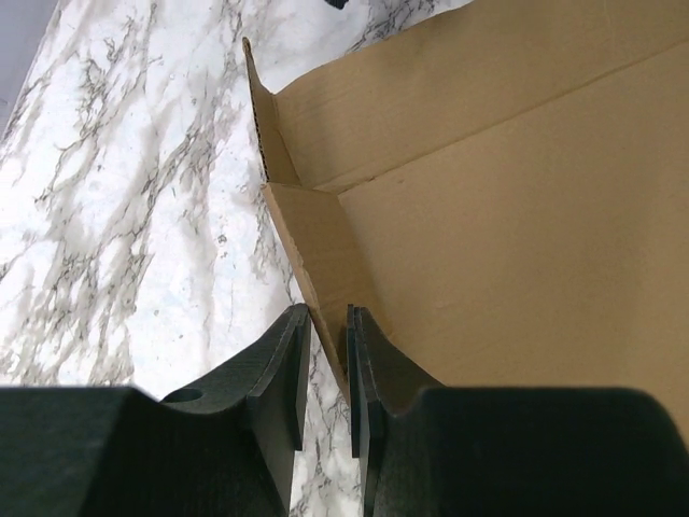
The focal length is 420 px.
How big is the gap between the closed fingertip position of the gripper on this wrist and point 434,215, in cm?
7.6

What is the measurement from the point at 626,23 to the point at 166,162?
0.323m

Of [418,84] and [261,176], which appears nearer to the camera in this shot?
[418,84]

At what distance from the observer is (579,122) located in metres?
0.194

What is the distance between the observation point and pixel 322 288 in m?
0.144

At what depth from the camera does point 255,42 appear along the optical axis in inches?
13.93

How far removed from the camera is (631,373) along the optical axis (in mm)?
189

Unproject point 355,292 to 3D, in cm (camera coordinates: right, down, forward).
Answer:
(0.3, 1.2, 17.1)

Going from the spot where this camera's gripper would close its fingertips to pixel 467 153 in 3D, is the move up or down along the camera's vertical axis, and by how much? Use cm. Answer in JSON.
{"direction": "up", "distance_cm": 7.0}

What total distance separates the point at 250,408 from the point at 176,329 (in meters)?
0.268

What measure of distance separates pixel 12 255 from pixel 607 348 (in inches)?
18.20

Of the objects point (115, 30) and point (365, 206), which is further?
point (115, 30)

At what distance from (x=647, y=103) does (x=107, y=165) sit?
0.393 m

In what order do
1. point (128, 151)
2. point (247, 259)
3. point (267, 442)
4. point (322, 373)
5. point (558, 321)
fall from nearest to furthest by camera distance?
point (267, 442)
point (558, 321)
point (322, 373)
point (247, 259)
point (128, 151)

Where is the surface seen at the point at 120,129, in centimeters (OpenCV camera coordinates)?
(-20.4, -12.0, 37.5)

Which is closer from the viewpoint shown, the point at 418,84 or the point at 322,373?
the point at 418,84

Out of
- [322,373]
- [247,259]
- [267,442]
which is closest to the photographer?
[267,442]

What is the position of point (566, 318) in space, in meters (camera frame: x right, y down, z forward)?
(0.099, 0.025, 0.191)

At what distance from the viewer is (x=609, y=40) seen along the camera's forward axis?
0.196 m

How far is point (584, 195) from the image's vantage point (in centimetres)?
19.2

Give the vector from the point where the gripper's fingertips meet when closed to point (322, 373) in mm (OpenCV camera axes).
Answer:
(-10, 51, 122)

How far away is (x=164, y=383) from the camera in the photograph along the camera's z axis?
0.990ft

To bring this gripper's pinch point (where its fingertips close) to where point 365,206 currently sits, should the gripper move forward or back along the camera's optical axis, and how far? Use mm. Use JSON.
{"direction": "forward", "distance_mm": 46}

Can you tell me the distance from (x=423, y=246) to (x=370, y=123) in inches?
2.45

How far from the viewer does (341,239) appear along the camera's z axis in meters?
0.178

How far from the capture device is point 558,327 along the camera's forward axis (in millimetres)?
191

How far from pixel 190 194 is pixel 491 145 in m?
0.239
